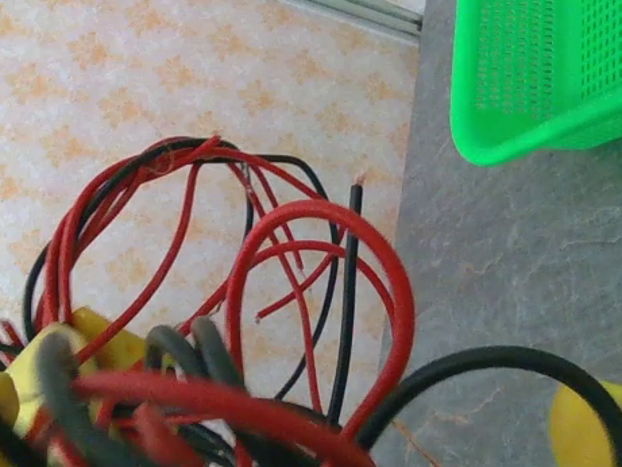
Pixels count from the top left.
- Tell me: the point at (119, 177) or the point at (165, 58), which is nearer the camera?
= point at (119, 177)
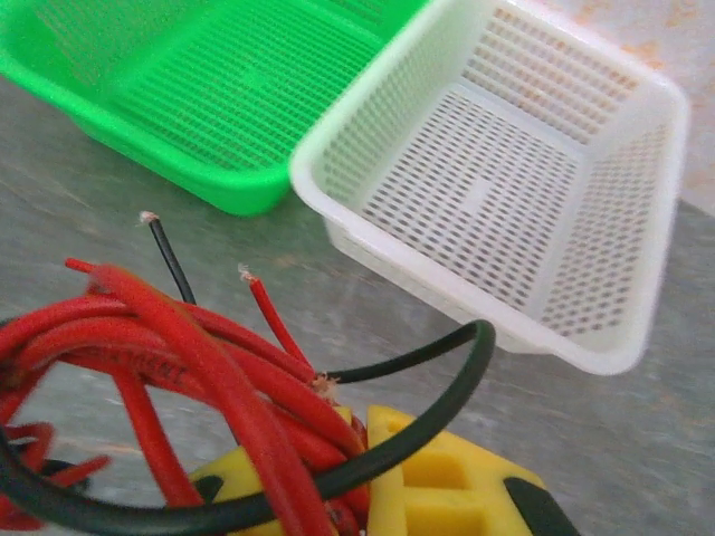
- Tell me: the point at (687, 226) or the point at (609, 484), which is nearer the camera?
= point at (609, 484)
